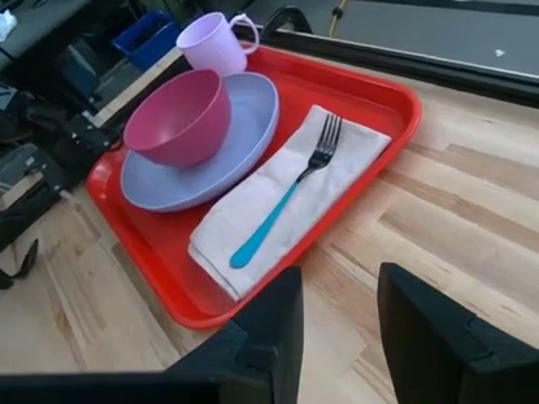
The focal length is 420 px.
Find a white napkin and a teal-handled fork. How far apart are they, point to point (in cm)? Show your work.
White napkin: pixel (234, 218), depth ≈ 47.2 cm
Teal-handled fork: pixel (330, 137), depth ≈ 49.1 cm
Offset in the image plane ≈ 14.4 cm
Depth offset = 49.1 - 47.2 = 1.9 cm
Distance = √(offset in the image plane² + depth offset²) = √(14.4² + 1.9²) = 14.5 cm
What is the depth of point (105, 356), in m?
0.45
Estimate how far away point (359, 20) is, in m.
2.36
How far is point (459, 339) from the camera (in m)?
0.07
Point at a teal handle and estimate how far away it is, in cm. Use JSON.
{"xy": [240, 259], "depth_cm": 43.7}
